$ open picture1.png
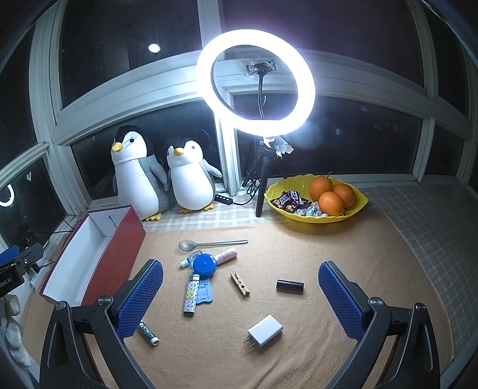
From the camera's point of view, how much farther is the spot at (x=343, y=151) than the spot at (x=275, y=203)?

8 centimeters.

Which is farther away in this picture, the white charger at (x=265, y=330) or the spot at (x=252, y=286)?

The spot at (x=252, y=286).

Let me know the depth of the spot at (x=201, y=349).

24 centimeters.

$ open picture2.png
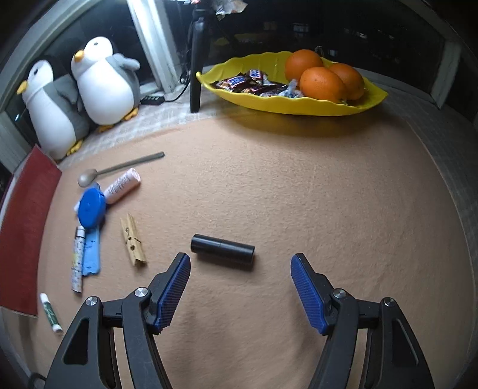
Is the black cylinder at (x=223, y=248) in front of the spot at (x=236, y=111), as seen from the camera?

Yes.

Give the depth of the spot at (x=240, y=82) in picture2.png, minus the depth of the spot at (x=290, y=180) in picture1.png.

-31 centimeters.

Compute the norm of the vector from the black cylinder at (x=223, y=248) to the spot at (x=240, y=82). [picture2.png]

25 centimeters.

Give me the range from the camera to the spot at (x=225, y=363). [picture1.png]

22 centimeters.

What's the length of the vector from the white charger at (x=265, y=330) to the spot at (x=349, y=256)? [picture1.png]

25 centimeters.

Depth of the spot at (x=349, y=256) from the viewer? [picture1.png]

36 centimeters.

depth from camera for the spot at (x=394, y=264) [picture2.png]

13 centimeters.

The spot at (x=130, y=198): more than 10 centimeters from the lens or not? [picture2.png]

Yes.

